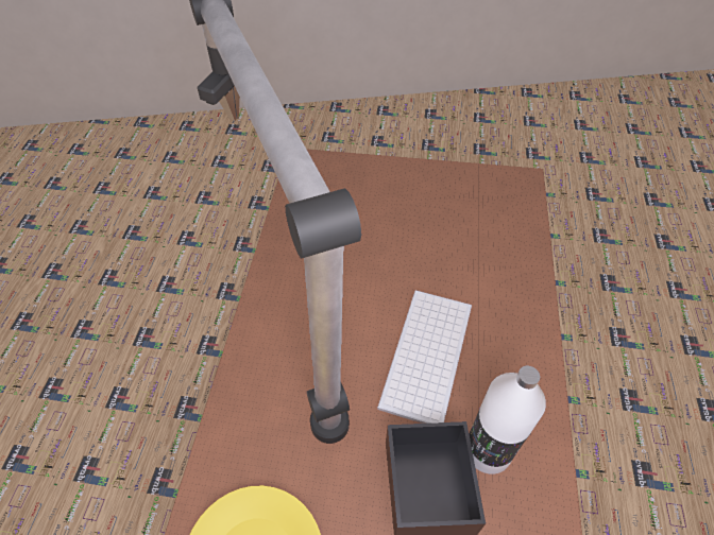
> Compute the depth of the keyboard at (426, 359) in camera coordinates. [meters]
1.2 metres
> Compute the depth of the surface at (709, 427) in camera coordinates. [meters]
1.8 metres
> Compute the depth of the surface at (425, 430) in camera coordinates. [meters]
1.0 metres
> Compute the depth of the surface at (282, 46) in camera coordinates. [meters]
2.6 metres
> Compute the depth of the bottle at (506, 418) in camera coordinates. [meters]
0.9 metres
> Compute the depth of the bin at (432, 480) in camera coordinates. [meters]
1.0 metres
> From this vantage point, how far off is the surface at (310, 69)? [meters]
2.8 metres
